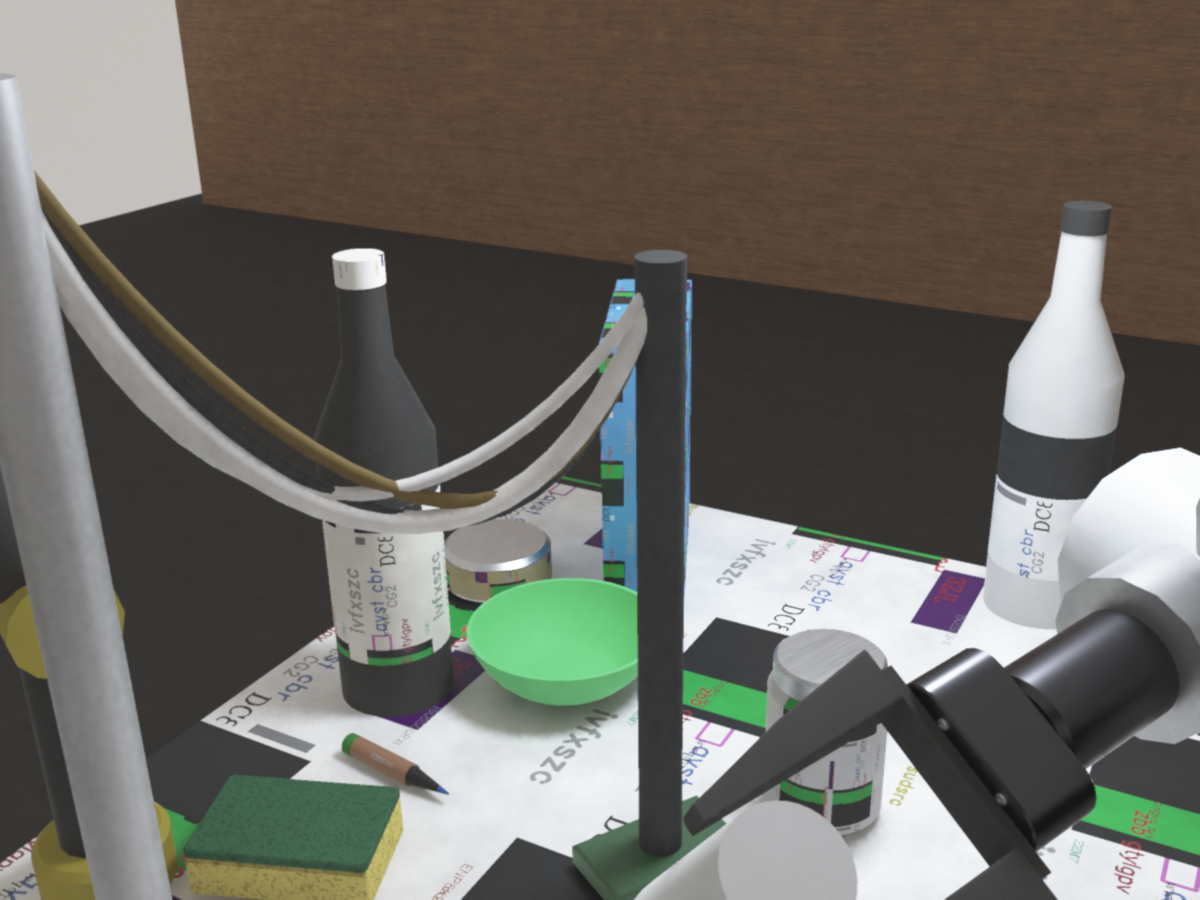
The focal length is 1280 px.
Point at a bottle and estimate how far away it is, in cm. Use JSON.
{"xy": [1054, 426], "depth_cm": 87.4}
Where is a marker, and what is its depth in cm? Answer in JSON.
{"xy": [388, 763], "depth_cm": 78.1}
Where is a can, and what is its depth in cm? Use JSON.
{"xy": [495, 558], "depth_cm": 97.4}
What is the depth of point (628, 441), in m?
0.904
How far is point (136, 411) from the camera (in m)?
3.661
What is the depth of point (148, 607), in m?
2.630
